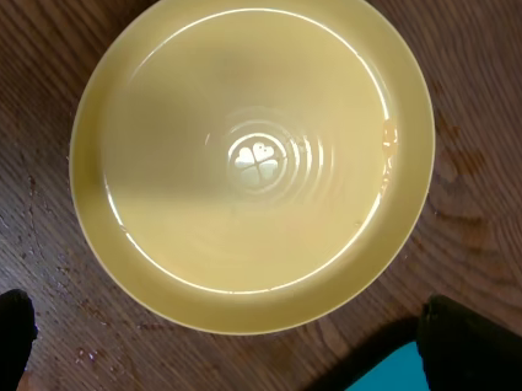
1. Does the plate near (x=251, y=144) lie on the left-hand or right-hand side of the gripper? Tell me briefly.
The plate near (x=251, y=144) lies to the gripper's right.
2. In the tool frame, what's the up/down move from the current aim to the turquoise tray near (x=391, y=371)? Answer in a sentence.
In the tool frame, the up-or-down offset from the tool line to the turquoise tray near (x=391, y=371) is 6.9 inches down.
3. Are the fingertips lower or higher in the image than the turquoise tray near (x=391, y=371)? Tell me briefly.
The fingertips are higher in the image.
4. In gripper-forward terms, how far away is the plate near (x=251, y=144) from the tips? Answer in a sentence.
Along the gripper's pointing direction, the plate near (x=251, y=144) lies ahead of the fingertips by 5.3 inches.
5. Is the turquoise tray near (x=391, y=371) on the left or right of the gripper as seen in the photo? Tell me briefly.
The turquoise tray near (x=391, y=371) lies to the gripper's right.
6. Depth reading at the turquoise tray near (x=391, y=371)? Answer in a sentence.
Relative to the camera, the turquoise tray near (x=391, y=371) sits at a depth of 10.9 inches.
